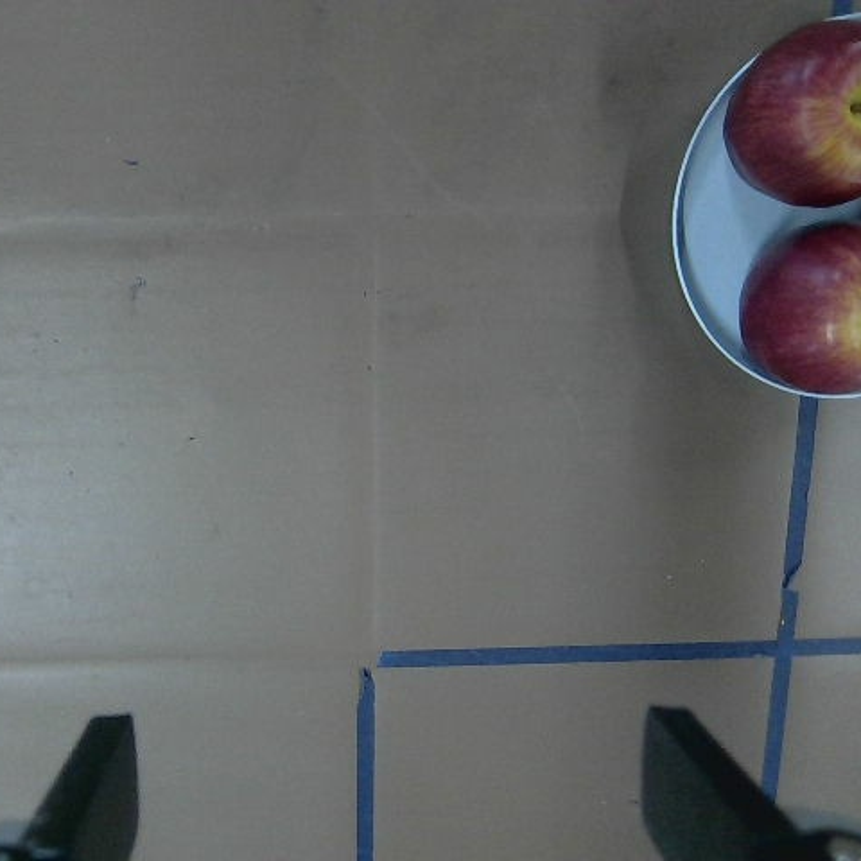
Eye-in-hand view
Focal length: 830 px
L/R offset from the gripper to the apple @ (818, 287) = 21 cm to the right
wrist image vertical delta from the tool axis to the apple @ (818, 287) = 10 cm up
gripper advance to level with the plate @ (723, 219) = 27 cm
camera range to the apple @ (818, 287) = 37 cm
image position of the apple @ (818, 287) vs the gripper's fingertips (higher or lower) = higher
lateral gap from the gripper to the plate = 19 cm to the right
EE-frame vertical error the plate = 14 cm up
